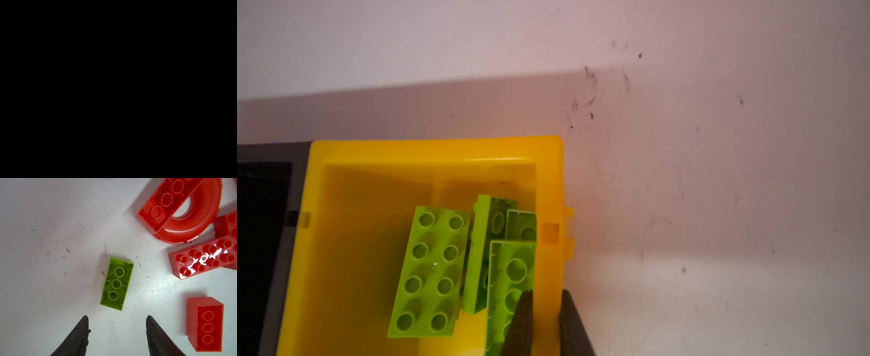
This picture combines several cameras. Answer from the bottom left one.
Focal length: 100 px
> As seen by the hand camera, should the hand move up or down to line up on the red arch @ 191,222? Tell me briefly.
Shift up, then it points at the red arch @ 191,222.
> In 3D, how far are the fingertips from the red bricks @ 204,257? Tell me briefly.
About 4.8 inches from the red bricks @ 204,257.
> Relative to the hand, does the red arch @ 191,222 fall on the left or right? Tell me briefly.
Easy: right.
